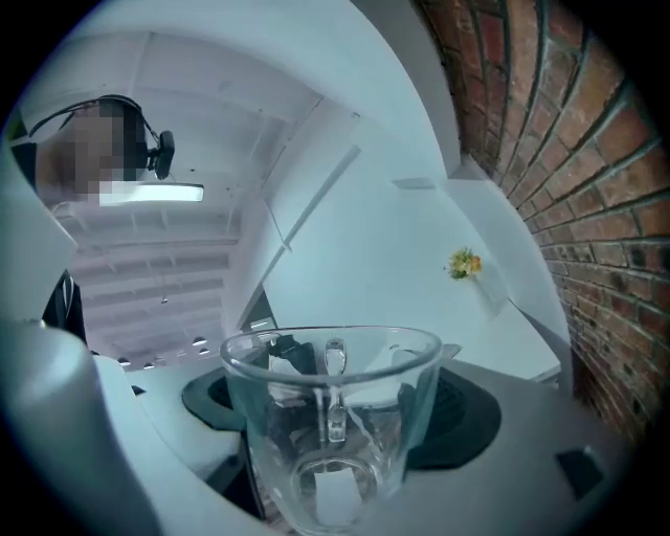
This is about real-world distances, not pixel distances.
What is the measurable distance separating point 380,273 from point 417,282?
0.828ft

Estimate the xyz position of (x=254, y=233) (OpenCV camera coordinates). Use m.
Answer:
(-1.249, -0.546, 2.267)

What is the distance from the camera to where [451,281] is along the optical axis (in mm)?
764

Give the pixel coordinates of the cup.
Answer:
[330,420]

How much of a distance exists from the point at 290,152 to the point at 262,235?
114.9cm

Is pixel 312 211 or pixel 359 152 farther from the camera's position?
pixel 312 211

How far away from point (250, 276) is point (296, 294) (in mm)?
1290

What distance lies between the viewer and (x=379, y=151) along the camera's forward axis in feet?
2.675

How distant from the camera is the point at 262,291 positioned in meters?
2.598

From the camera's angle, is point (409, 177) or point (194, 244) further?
point (194, 244)

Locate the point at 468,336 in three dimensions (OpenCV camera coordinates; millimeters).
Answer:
(739, 375, 688)

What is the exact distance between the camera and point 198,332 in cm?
403.8

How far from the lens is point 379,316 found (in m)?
1.089

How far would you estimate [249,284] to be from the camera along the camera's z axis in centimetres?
258.6

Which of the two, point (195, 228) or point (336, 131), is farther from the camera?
point (195, 228)

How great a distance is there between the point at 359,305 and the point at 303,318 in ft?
2.638

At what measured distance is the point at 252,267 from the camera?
241.8cm

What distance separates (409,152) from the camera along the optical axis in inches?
27.50
